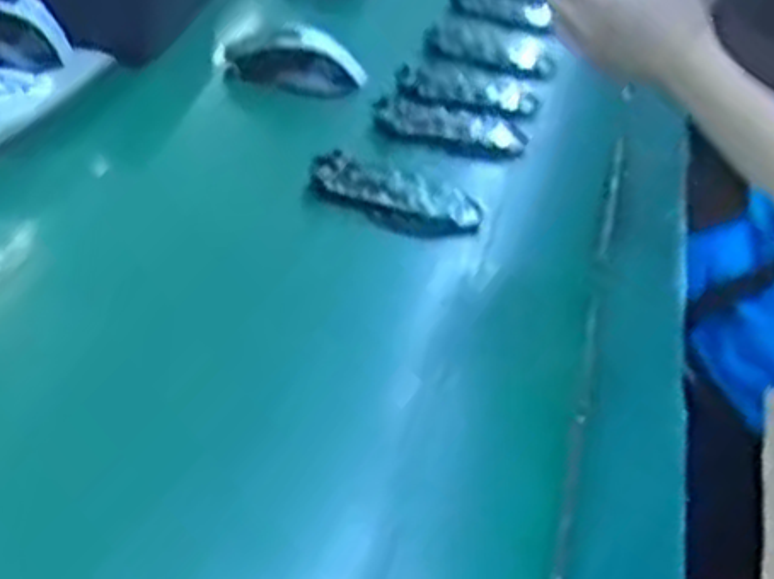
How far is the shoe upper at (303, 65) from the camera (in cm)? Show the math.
Edge pixels: (223, 47), (366, 80)
Real size ≈ 11.7 cm
Size in pixels = √((366 − 223)² + (80 − 47)²) = 147 px
Focal length ≈ 1230 px
Distance = focal length × real size ÷ size in pixels = 1230 × 11.7 ÷ 147 = 97.9 cm
